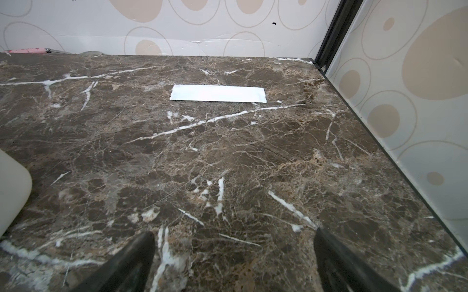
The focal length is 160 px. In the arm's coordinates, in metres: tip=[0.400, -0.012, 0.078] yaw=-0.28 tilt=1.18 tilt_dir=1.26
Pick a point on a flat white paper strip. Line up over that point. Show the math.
Flat white paper strip: at (218, 93)
Where the gripper would land: (229, 258)
Gap right in the image ≈ -0.024 m
Gap up in the image ≈ 0.223 m
Image right, in the arm's axes = (cos(yaw), sin(yaw)) = (cos(-0.28), sin(-0.28)) = (0.961, -0.276)
Image up, in the arm's axes = (-sin(yaw), cos(yaw)) = (0.276, 0.961)
Move = gap right · image right + gap up · image up = -0.024 · (0.961, -0.276) + 0.223 · (0.276, 0.961) = (0.038, 0.221) m
Goal = tip + move = (0.400, -0.012) + (0.038, 0.221) = (0.438, 0.209) m
Length of the move = √(0.038² + 0.221²) = 0.224 m
Lined up before moving (within 0.02 m)? 0.224 ≥ 0.02, so no
